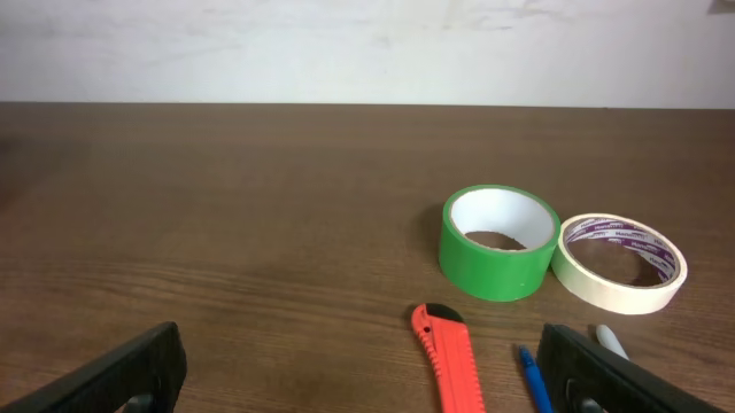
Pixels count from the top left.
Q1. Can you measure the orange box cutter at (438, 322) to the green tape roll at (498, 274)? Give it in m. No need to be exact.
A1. 0.06

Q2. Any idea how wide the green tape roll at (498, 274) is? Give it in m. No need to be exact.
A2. 0.08

